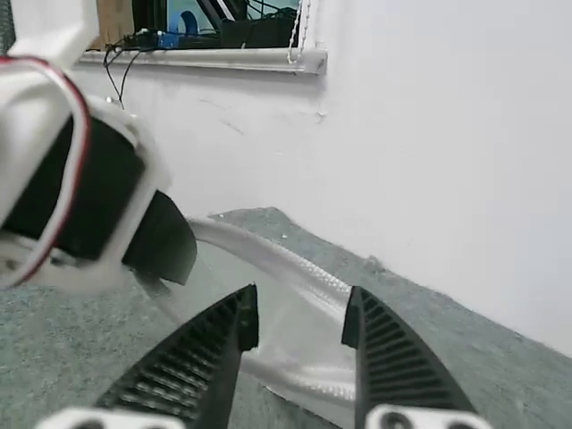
Q1. Of the plain white wall at (429, 135) and the white ledge at (206, 59), is the latter farther from the camera? Return JSON.
A1. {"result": true}

Q2. What distance separates the surface at (197, 21) from the camera (cm)? Return JSON.
A2. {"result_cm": 92.5}

Q3. how far away is the surface at (27, 321) from the camera in this shot
Answer in cm. Return JSON.
A3. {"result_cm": 38.8}

Q4. Which is closer to the camera if you compare the surface at (214, 185) and the surface at (481, 281)? Return JSON.
A4. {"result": "surface at (481, 281)"}

Q5. I need to know if the surface at (450, 405) is closer than 20 centimeters to the camera. Return JSON.
A5. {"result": true}

